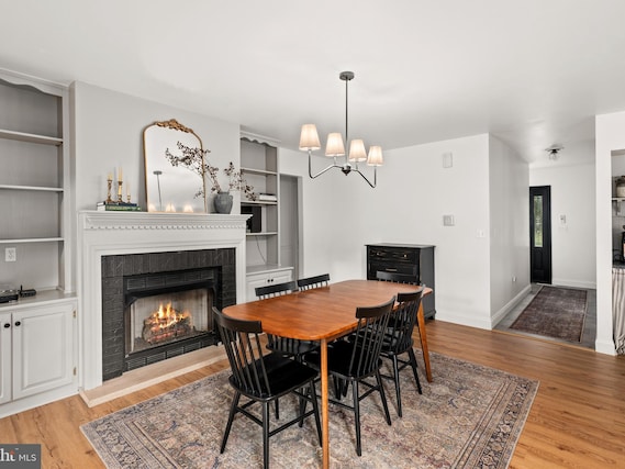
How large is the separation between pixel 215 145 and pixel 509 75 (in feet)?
9.30

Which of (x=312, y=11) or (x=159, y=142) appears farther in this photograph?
(x=159, y=142)

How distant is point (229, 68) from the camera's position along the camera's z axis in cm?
266

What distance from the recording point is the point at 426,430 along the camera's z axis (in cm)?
233

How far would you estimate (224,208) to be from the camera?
373cm

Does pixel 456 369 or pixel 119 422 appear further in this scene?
pixel 456 369

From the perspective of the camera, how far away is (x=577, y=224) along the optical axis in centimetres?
684

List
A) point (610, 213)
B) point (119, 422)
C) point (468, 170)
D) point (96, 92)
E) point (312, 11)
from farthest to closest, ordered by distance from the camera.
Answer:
1. point (468, 170)
2. point (610, 213)
3. point (96, 92)
4. point (119, 422)
5. point (312, 11)

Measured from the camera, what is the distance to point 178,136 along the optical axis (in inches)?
138

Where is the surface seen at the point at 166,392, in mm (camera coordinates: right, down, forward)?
(-1197, 1295, 2898)

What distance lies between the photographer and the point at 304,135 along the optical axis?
2.71 m

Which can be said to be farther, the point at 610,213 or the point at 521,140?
the point at 521,140

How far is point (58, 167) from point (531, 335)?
210 inches

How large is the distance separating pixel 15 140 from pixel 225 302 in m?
2.31

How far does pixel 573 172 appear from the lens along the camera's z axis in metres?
6.81

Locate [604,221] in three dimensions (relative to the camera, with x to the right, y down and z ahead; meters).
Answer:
(3.05, -0.14, 3.64)

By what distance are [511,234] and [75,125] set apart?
5631mm

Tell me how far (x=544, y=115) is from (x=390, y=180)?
7.18 ft

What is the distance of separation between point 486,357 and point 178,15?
12.7ft

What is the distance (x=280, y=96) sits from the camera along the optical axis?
3193mm

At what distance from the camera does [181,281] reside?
3.50 m

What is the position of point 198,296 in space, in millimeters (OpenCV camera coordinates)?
(-1220, 657, 3775)

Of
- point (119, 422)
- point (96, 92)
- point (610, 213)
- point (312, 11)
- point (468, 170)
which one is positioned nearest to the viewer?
point (312, 11)
